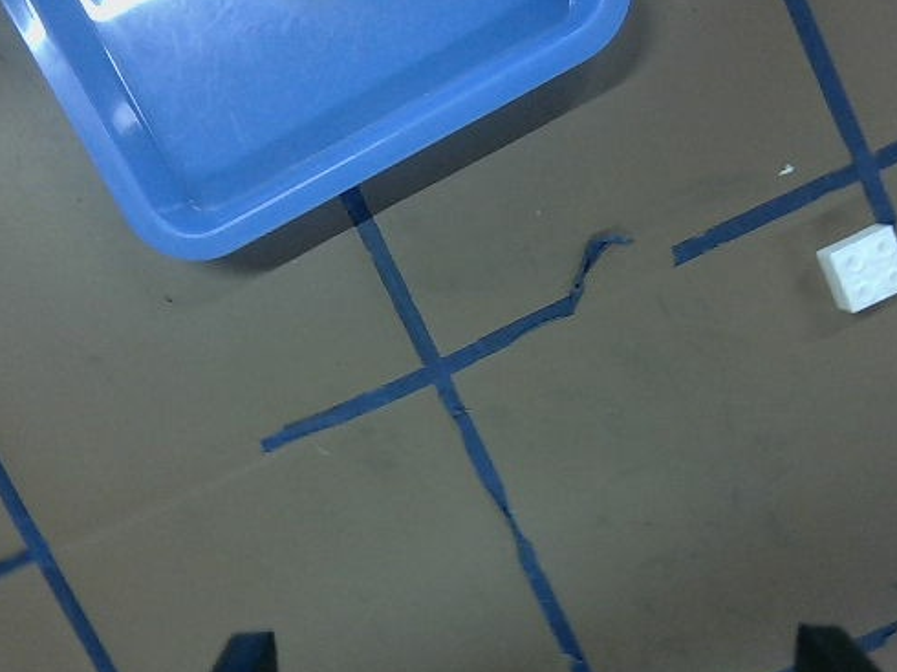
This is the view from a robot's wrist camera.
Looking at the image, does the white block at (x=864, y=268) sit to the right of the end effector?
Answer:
Yes.
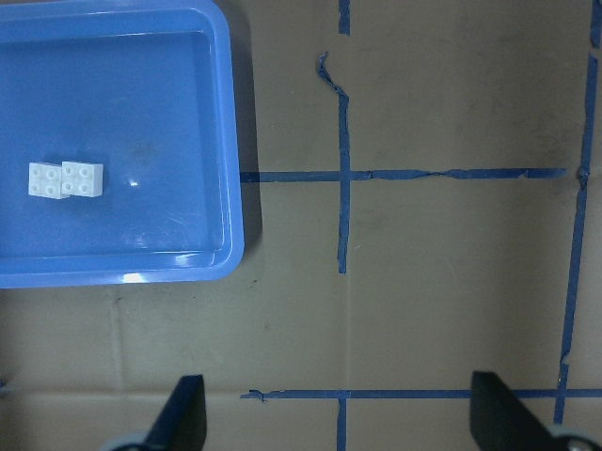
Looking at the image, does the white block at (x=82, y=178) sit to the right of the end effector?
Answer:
No.
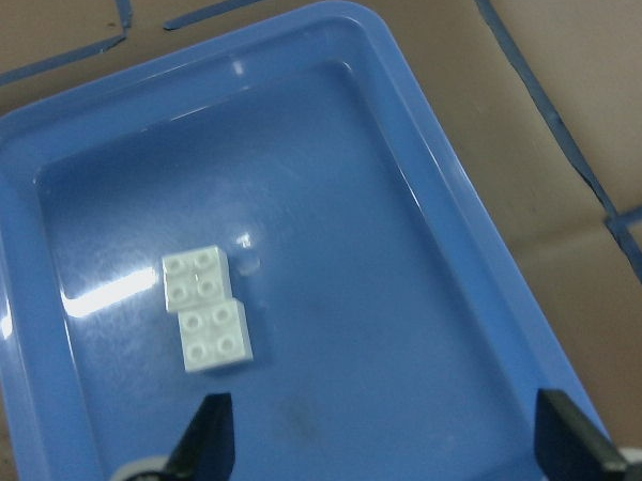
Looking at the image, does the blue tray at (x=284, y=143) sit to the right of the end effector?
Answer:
No.
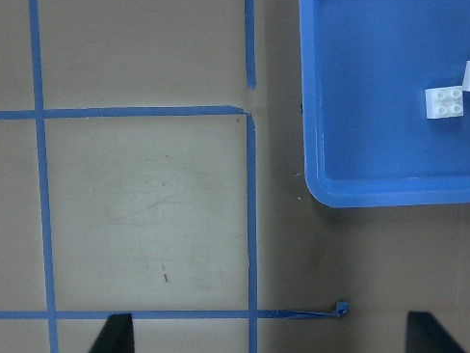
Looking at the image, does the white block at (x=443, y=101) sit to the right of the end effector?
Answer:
Yes.
